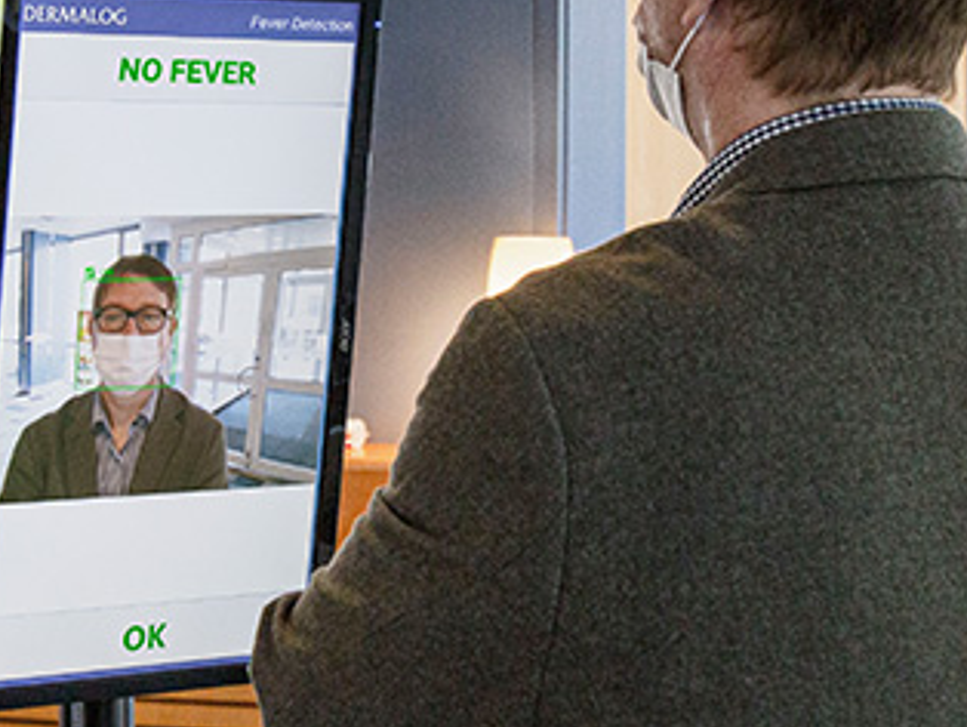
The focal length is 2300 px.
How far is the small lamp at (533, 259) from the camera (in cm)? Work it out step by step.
Opposite edges: (485, 286), (572, 242)
Physical span ≈ 19.9 cm
Apparent span = √((572 - 485)² + (286 - 242)²) = 97 px
Distance = focal length · physical span / apparent span = 2300 · 19.9 / 97 = 471.9 cm
